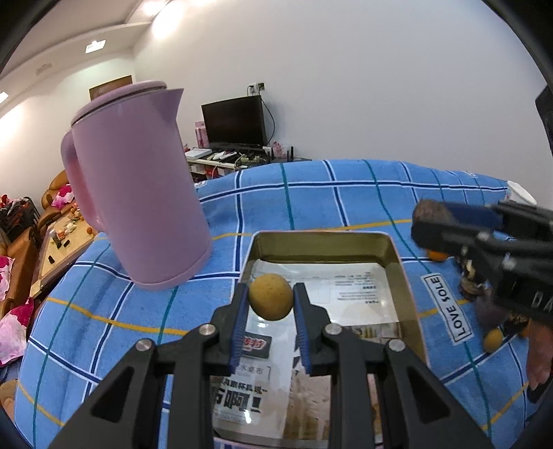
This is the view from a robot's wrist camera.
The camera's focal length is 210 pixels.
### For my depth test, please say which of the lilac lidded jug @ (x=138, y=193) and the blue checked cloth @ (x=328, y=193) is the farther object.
blue checked cloth

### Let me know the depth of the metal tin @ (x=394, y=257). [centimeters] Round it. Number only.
18

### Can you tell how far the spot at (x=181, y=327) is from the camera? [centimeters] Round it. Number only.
19

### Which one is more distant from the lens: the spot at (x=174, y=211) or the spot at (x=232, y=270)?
spot at (x=232, y=270)

